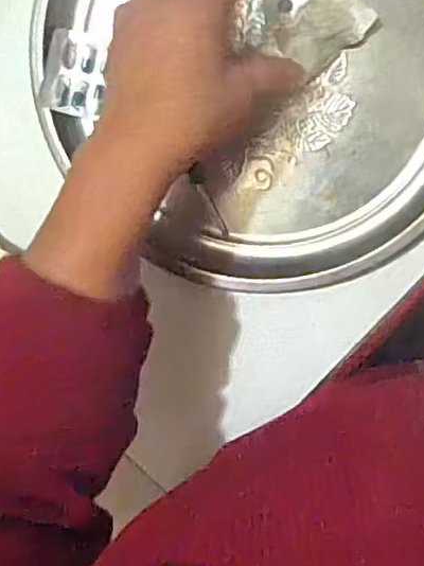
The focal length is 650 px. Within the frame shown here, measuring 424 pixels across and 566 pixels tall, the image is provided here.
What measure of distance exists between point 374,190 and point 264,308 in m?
0.11

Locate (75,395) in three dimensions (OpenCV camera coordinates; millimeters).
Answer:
(-65, 53, 324)

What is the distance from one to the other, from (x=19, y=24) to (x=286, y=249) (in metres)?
0.23

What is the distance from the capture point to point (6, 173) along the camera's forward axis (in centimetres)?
45.5

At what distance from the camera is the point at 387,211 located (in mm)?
418

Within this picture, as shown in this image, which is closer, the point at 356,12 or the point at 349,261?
the point at 356,12

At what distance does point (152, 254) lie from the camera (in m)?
0.43

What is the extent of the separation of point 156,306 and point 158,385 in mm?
54

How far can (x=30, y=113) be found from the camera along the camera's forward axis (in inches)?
17.33

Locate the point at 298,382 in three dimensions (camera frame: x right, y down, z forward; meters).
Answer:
(0.060, 0.067, 0.453)

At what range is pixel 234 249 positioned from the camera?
0.43m

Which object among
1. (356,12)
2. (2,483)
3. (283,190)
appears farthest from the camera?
(283,190)

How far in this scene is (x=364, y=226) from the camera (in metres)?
0.42

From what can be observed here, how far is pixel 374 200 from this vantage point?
0.42 meters

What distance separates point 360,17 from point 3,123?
9.90 inches

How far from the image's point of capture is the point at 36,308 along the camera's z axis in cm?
31.8

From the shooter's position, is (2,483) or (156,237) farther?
(156,237)

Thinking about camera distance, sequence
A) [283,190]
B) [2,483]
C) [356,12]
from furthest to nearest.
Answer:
[283,190], [356,12], [2,483]

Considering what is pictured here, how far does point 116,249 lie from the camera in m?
0.31

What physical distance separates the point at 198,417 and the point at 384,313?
0.487 ft

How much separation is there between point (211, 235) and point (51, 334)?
0.14m

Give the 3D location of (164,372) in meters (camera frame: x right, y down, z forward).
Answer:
(-0.033, 0.062, 0.469)

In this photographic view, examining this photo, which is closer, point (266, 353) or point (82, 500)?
point (82, 500)
